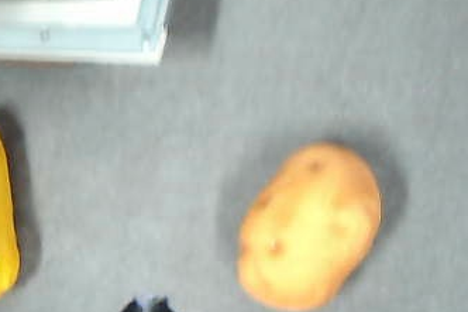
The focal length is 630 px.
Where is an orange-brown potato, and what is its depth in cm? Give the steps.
Position in the image: (312, 225)
Edges: (254, 298), (363, 161)
Apparent size = sqrt((363 - 254)^2 + (298 - 161)^2) = 175 px
Actual size ≈ 9.3 cm
Depth = focal length * actual size / apparent size = 630 * 9.3 / 175 = 33.5 cm
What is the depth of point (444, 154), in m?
0.352
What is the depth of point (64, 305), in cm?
43.4
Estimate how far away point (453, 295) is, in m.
0.339
